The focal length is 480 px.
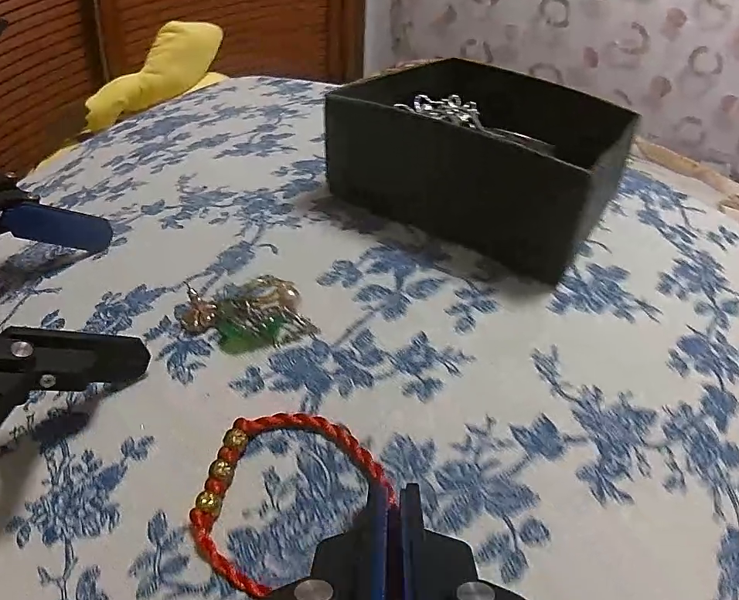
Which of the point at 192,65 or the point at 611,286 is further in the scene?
the point at 192,65

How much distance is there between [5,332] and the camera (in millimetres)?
116

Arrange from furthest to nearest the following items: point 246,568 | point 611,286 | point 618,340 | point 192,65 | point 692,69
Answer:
point 692,69 > point 192,65 > point 611,286 > point 618,340 > point 246,568

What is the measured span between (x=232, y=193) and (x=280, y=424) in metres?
0.159

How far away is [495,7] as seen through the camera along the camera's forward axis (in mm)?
1769

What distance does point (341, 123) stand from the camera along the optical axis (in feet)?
0.704

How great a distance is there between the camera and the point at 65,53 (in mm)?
672

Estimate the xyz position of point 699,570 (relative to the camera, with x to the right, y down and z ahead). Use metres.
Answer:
(0.101, 0.077, 0.101)

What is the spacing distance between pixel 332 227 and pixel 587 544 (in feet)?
0.569

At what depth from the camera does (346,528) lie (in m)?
0.118

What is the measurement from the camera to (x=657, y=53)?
1490 millimetres

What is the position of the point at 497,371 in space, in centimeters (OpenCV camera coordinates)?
(4.5, 2.4, 16.1)

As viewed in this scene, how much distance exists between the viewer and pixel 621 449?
136 mm

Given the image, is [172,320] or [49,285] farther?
[49,285]

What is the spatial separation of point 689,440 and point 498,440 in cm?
7.5

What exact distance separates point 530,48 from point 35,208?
2119 millimetres

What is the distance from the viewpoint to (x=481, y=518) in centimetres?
12.0

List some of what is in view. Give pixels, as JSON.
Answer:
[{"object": "red bracelet", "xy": [271, 472]}]
